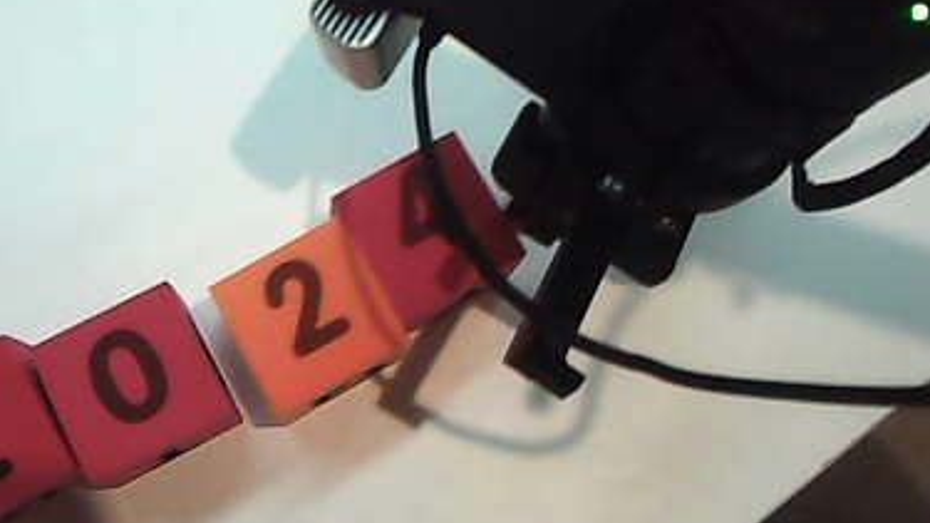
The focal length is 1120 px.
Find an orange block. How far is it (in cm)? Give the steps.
Pixel: (313, 323)
Endpoints: (244, 357), (378, 282)
Size in the image = sqrt((378 - 244)**2 + (357 - 282)**2) = 154 px
Actual size ~ 5.1 cm
Distance from the camera = focal length * actual size / size in the image = 1120 * 5.1 / 154 = 37.1 cm
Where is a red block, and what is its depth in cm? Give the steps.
Pixel: (137, 392)
Endpoints: (62, 422), (206, 350)
Size in the image = sqrt((206 - 62)**2 + (422 - 350)**2) = 161 px
Actual size ~ 5.2 cm
Distance from the camera = focal length * actual size / size in the image = 1120 * 5.2 / 161 = 36.2 cm
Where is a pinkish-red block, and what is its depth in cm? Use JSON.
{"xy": [390, 216], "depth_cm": 38.6}
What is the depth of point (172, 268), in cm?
43.2
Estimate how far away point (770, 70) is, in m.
0.25
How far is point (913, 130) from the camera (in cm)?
45.6
